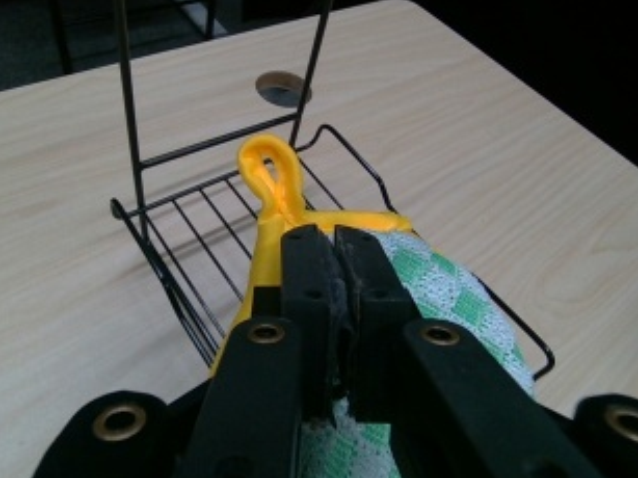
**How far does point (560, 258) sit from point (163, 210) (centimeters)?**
28.9

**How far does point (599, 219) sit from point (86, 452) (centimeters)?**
42.4

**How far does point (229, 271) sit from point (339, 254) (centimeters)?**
17.8

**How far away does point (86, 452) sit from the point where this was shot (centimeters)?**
5.2

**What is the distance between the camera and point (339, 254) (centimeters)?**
10.6

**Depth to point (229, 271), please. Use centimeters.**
27.3

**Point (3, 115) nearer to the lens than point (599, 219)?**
yep

